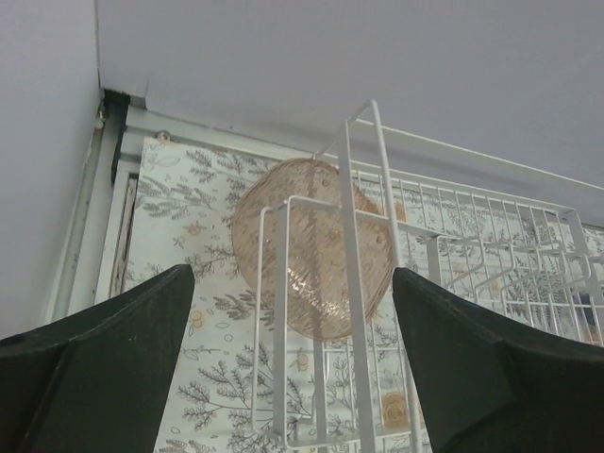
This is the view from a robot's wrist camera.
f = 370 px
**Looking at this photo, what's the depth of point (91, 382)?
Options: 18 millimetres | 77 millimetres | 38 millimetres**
77 millimetres

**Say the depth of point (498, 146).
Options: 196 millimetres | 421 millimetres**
421 millimetres

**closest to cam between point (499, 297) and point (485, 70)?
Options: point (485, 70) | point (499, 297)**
point (485, 70)

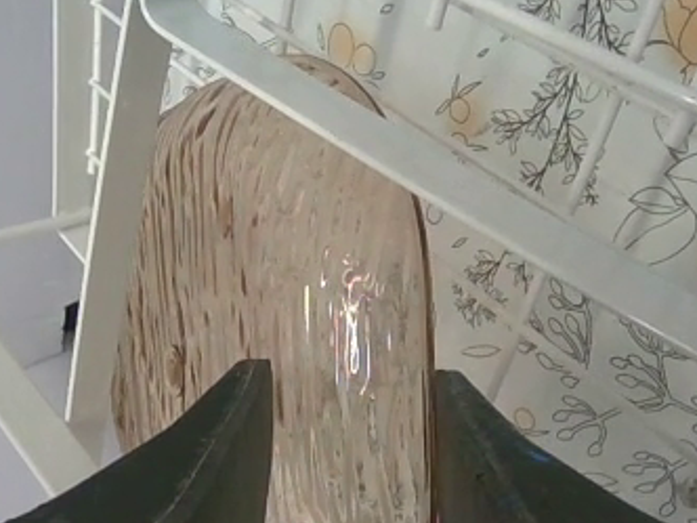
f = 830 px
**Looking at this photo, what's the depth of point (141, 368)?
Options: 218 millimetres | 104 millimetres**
218 millimetres

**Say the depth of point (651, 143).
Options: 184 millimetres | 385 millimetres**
184 millimetres

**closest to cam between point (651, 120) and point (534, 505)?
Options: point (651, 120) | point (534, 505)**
point (534, 505)

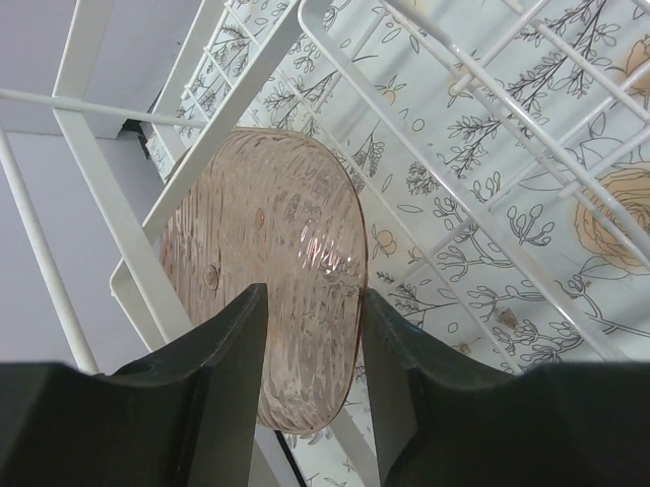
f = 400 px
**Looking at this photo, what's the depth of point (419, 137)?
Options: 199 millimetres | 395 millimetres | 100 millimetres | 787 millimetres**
199 millimetres

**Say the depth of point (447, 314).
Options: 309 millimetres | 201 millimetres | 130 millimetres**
201 millimetres

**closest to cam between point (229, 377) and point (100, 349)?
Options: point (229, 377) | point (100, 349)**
point (229, 377)

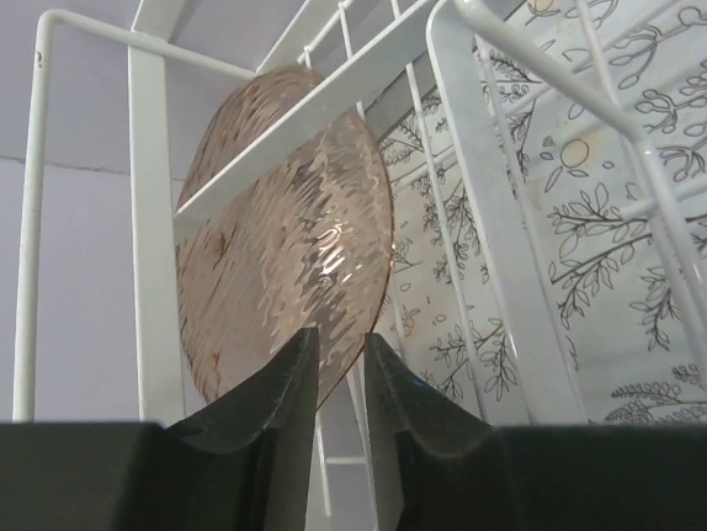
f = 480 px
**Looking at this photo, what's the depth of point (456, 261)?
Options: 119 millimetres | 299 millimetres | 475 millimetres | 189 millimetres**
189 millimetres

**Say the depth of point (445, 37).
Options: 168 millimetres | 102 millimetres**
102 millimetres

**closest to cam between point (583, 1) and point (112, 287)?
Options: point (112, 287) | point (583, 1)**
point (583, 1)

